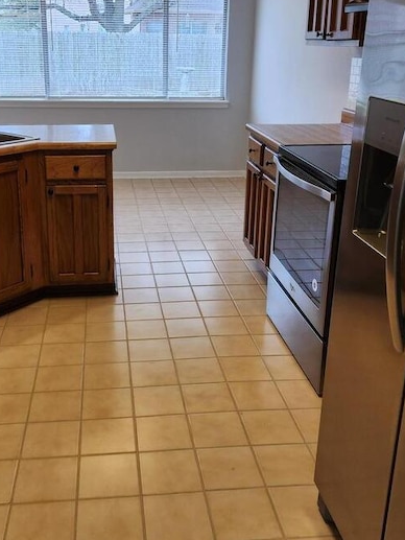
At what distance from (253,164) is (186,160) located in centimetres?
262

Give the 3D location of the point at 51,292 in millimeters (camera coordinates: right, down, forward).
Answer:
(-877, 131, 3216)

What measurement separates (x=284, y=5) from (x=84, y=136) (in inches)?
106

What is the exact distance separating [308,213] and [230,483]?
1158 mm

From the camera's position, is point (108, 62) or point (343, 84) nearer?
point (343, 84)

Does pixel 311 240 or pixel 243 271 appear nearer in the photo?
pixel 311 240

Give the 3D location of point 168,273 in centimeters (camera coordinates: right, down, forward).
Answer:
(-22, 2, 366)

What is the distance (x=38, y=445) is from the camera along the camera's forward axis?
2.08 meters

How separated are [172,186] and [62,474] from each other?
414cm

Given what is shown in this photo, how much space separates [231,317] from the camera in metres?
3.11

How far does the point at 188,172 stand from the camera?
611cm

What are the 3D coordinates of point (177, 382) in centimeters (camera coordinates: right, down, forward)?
(-11, 49, 251)

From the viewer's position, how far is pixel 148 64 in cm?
565

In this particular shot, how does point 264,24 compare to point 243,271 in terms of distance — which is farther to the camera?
point 264,24

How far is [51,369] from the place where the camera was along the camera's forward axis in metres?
2.55

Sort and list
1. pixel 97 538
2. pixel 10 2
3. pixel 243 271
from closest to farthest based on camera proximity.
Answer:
pixel 97 538 < pixel 243 271 < pixel 10 2

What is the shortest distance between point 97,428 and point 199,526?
58 cm

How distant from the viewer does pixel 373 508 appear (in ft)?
4.91

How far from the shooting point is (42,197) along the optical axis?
116 inches

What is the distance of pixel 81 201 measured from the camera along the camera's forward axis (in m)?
3.02

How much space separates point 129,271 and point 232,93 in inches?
119

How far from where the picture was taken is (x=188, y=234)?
14.4 feet

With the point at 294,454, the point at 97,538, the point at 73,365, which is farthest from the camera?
the point at 73,365
